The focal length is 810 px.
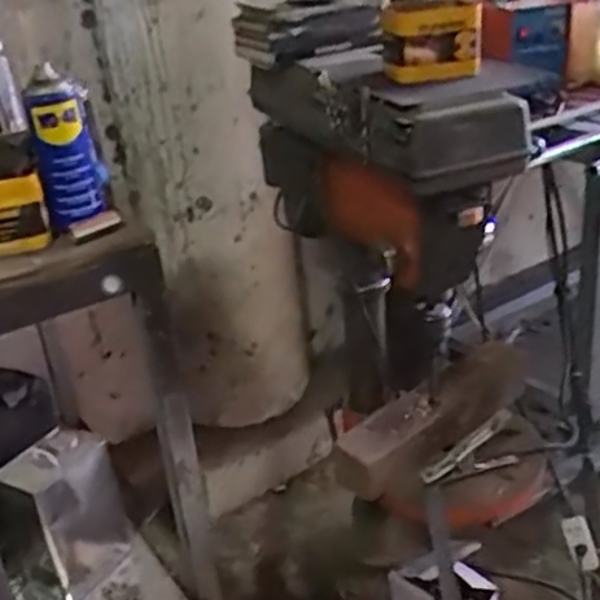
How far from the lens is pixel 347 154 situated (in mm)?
1241

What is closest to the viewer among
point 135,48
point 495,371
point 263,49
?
point 263,49

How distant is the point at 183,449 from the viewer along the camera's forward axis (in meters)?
1.163

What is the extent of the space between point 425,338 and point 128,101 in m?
0.964

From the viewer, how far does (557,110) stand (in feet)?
6.111

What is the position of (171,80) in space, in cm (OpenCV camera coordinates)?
(-28.5, -48.6, 180.0)

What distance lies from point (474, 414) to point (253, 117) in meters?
0.815

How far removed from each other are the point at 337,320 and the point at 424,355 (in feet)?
3.422

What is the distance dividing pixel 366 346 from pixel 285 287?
62.5cm

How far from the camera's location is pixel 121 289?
1003mm

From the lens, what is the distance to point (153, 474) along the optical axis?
1.706 m

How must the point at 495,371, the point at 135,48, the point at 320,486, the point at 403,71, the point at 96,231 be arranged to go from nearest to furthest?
the point at 96,231 < the point at 403,71 < the point at 495,371 < the point at 135,48 < the point at 320,486

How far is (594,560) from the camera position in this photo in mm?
1776

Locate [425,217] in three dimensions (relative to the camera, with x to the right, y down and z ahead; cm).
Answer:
(16.9, -11.2, 110.0)

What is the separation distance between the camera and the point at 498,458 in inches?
53.40

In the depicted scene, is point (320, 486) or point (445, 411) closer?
point (445, 411)

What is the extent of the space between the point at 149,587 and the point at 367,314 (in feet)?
2.004

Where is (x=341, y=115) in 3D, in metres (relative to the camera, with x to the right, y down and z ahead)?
(0.058, -0.257, 1.140)

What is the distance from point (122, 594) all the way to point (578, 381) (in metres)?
1.189

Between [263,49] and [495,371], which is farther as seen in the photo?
[495,371]

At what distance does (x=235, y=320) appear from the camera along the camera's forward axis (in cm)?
210.4

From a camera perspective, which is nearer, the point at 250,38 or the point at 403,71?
the point at 403,71

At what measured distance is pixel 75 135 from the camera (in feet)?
3.162
